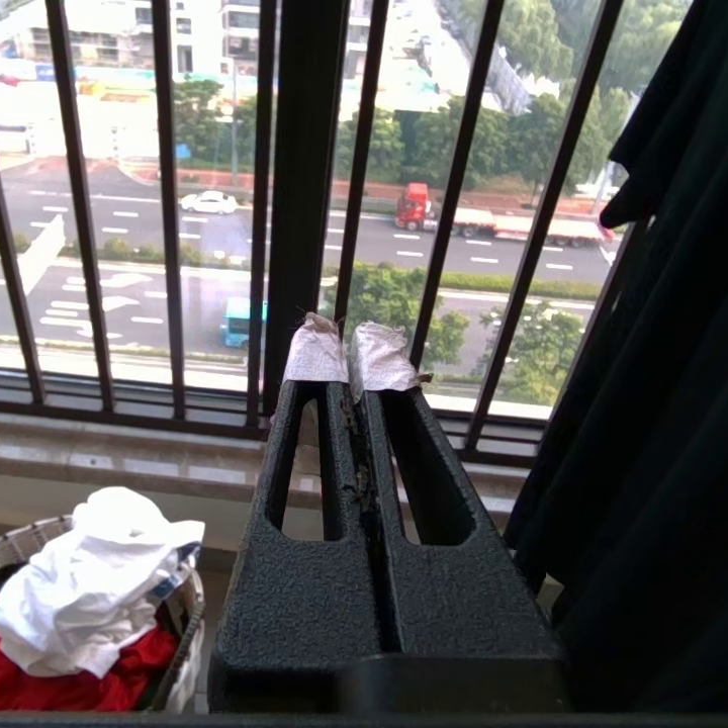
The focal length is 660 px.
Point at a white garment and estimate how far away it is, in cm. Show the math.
Pixel: (73, 610)
Edges: (52, 540), (148, 630)
Size in the image = √((148 − 52)² + (630 − 540)²) = 132 px
Actual size ≈ 16.2 cm
Distance = focal length × actual size / size in the image = 660 × 16.2 / 132 = 81.0 cm
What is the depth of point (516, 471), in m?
1.167
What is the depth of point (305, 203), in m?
0.940
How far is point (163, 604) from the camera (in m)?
0.873
